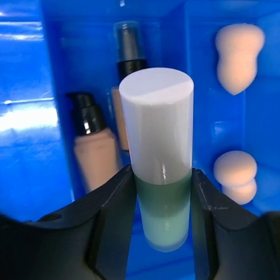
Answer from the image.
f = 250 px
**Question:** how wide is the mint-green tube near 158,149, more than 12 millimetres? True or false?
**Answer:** True.

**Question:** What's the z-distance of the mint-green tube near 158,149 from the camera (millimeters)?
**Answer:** 105

